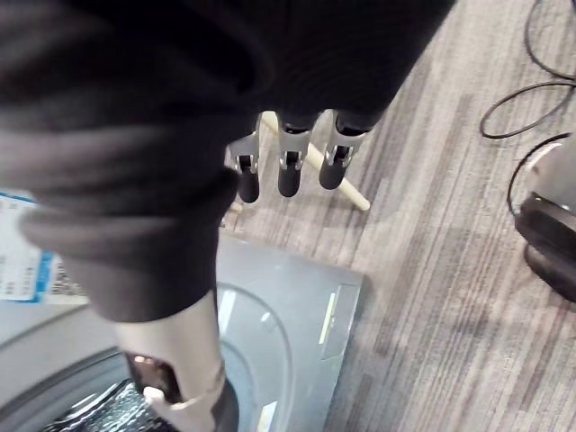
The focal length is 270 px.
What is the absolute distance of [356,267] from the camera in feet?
1.996

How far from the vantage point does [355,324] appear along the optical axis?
585mm

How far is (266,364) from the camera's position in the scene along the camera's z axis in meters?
0.374

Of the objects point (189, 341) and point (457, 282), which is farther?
point (457, 282)

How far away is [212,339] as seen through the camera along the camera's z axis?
0.074 metres

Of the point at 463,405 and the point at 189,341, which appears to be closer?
the point at 189,341

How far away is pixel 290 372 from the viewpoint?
419mm

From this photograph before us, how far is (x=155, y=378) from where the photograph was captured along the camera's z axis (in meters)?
0.068

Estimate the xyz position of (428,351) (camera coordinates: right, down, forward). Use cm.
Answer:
(27.1, 22.6, 49.2)

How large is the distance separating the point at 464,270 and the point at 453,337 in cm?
12.1

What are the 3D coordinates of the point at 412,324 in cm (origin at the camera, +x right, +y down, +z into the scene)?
(25.4, 18.5, 51.8)

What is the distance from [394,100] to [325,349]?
571 mm

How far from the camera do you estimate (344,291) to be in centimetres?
51.0

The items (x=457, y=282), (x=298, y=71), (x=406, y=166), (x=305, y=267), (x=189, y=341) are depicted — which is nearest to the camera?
(x=298, y=71)

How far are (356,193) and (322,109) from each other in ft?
1.740

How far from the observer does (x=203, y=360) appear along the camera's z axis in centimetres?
7.2

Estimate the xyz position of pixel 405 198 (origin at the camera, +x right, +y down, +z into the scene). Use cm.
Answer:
(26.6, -6.2, 57.2)

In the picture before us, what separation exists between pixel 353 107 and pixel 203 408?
0.089 m

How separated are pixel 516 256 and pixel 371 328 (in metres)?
0.285

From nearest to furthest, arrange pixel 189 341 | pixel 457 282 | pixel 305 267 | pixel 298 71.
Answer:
pixel 298 71
pixel 189 341
pixel 305 267
pixel 457 282

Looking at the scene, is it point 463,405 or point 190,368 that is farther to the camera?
point 463,405

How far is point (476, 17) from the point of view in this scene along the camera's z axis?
55.3 cm

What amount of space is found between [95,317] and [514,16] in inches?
32.52
